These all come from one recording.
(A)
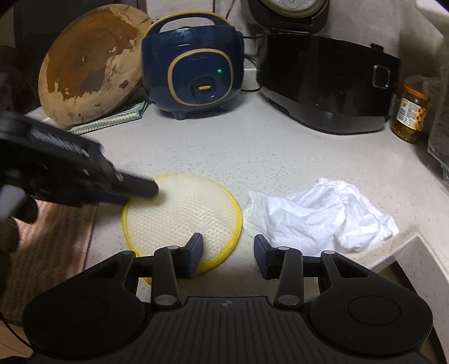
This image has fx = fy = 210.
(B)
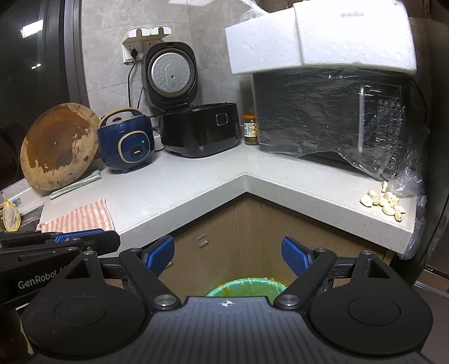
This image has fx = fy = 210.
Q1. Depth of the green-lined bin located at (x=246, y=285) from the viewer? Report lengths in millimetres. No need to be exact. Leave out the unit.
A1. 642

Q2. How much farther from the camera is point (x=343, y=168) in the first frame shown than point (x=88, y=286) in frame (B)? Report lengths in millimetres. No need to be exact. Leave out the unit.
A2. 200

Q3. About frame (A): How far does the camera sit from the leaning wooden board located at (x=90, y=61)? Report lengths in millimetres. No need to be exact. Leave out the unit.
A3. 384

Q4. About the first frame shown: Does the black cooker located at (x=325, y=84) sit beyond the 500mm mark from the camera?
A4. no

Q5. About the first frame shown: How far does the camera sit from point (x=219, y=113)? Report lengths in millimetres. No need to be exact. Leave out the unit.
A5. 415

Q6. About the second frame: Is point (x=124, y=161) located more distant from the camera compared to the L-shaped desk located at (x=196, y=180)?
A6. yes

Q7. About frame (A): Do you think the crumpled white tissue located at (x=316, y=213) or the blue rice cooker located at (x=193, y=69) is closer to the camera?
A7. crumpled white tissue

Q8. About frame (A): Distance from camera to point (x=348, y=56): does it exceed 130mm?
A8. yes

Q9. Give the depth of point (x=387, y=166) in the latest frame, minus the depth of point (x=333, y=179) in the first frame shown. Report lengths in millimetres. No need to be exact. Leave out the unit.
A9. 151

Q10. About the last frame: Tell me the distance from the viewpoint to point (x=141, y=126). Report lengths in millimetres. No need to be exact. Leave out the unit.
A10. 671

